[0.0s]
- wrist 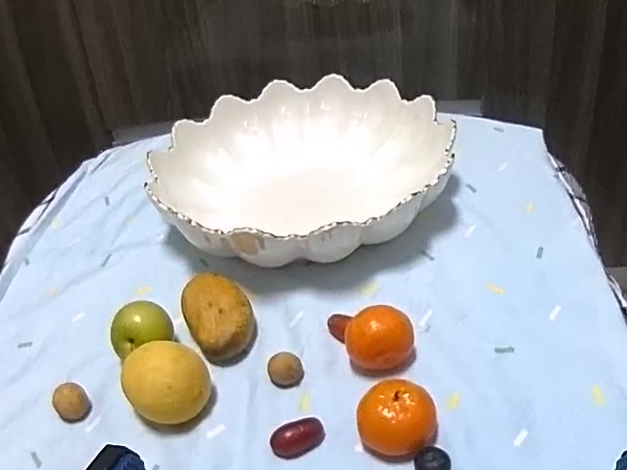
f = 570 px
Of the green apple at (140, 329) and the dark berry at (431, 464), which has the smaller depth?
Closer: the dark berry
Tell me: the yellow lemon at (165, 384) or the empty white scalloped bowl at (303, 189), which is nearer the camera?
It looks like the yellow lemon is nearer.
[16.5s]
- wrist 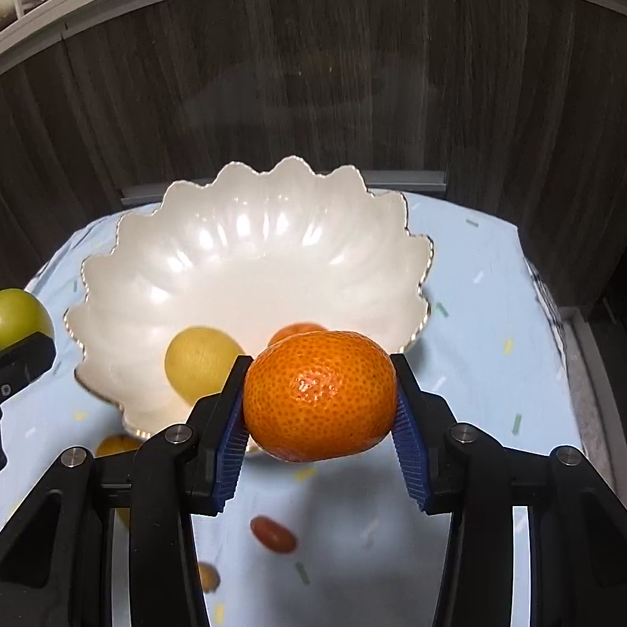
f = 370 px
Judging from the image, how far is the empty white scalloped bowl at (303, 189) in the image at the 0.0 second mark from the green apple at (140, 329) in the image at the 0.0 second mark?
It's about 23 centimetres.
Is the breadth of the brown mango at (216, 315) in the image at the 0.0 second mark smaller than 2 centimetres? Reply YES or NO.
NO.
